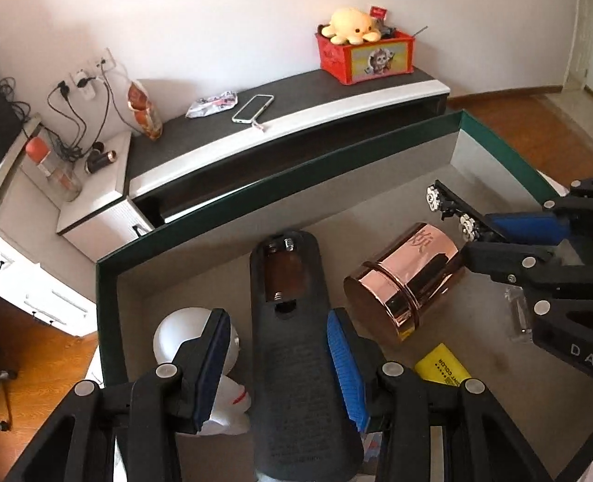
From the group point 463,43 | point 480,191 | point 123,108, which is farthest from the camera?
point 463,43

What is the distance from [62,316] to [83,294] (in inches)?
7.19

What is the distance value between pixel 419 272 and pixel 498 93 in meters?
2.17

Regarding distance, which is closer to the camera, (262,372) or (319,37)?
(262,372)

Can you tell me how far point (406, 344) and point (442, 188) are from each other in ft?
0.31

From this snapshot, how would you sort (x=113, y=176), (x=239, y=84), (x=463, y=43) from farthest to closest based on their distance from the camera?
(x=463, y=43) > (x=239, y=84) > (x=113, y=176)

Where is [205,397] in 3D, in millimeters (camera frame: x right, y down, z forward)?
(-26, 46, 72)

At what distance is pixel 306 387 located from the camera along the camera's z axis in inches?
4.18

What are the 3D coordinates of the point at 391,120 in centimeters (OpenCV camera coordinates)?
(34.3, -42.7, 91.7)

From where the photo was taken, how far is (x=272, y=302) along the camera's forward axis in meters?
0.14

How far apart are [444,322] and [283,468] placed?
0.12 m

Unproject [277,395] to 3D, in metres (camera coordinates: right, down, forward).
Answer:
(-0.007, 0.065, 0.107)

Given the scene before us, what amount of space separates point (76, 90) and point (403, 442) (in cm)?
115.0

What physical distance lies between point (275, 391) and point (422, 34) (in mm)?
1487

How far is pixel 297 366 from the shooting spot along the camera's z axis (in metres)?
0.12

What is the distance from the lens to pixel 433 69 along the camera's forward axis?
3.826ft

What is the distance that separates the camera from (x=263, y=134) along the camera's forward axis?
777 millimetres

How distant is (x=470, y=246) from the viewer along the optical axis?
0.426ft

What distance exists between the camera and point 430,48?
1059 millimetres

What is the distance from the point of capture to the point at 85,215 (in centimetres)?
68.8

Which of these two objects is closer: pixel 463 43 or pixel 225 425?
pixel 225 425

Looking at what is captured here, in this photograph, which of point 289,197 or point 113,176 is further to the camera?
point 113,176

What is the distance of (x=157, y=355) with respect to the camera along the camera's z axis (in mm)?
120
